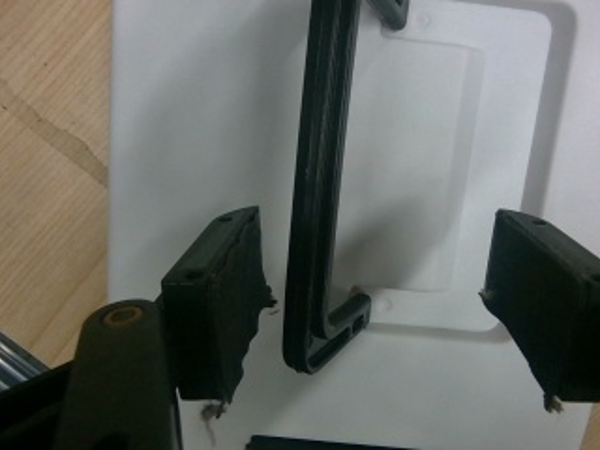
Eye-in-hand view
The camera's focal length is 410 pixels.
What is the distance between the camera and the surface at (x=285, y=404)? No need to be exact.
about 0.15 m
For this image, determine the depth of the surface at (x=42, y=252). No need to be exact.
about 0.17 m
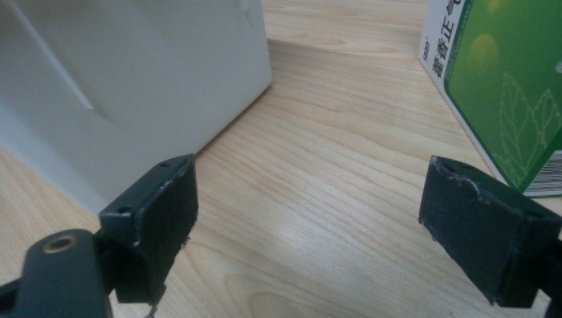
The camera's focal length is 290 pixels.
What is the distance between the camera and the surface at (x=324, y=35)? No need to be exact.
about 0.29 m
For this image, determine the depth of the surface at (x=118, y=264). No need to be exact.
about 0.06 m
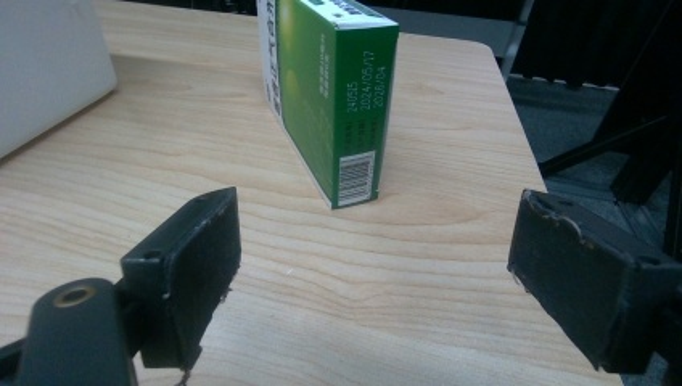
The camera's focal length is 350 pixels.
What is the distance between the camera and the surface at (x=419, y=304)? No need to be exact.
about 0.15 m
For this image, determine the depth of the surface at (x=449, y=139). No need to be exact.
about 0.25 m
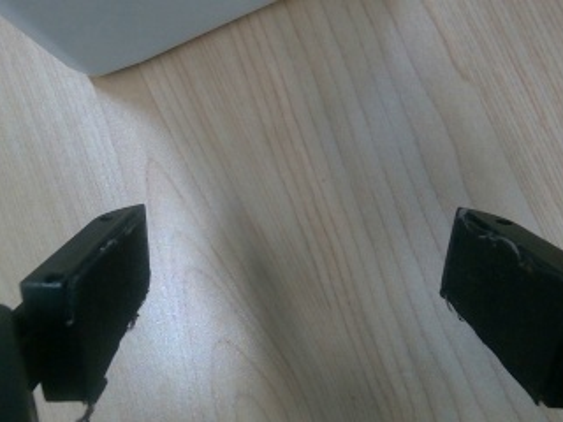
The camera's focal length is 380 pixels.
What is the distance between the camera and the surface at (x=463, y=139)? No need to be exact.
about 0.15 m
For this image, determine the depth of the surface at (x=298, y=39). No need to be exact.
about 0.15 m
